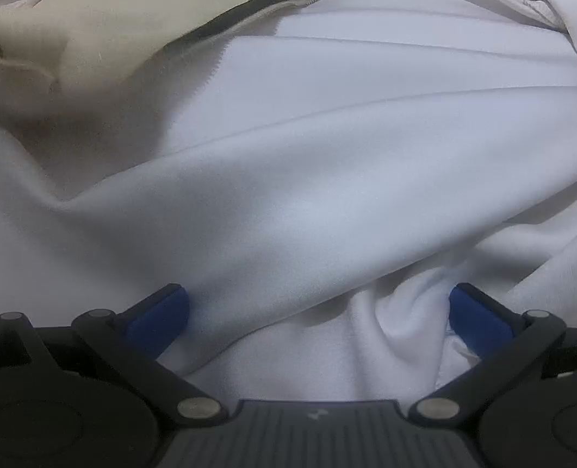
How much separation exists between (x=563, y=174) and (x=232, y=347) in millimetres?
136

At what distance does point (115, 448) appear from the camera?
0.164ft

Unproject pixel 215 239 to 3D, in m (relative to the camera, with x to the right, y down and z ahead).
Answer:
(-0.026, 0.002, 0.141)

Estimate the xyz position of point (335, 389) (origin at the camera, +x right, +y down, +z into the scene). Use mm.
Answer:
(14, 49, 120)

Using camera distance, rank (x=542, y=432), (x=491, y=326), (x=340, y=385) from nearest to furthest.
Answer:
(x=542, y=432) → (x=491, y=326) → (x=340, y=385)

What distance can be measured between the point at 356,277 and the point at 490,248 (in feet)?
0.165

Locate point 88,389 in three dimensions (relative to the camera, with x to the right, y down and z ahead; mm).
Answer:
(-36, 28, 62)

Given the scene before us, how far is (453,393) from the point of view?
6.3 centimetres

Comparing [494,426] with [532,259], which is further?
[532,259]

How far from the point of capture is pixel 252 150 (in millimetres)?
137

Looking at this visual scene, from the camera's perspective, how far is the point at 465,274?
0.133 metres

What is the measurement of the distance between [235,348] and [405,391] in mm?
58

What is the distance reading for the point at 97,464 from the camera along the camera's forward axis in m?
0.046

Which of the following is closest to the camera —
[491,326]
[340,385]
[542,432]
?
[542,432]

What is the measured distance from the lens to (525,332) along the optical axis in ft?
0.260

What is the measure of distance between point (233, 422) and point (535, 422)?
0.157ft

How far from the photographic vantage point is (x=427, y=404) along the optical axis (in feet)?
0.199

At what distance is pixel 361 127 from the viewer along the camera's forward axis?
13.9cm

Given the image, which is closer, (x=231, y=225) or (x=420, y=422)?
(x=420, y=422)

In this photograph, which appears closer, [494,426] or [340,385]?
[494,426]

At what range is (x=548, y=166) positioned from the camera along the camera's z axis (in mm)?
127

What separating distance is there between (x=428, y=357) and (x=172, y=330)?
0.264 ft

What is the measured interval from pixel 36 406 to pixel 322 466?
0.159 feet
